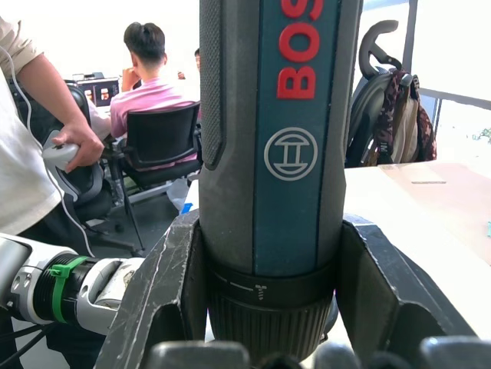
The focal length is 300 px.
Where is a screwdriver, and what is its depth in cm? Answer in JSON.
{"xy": [281, 145], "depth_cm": 6.3}
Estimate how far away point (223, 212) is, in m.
0.07
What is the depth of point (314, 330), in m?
0.08
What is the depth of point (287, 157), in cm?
6.3
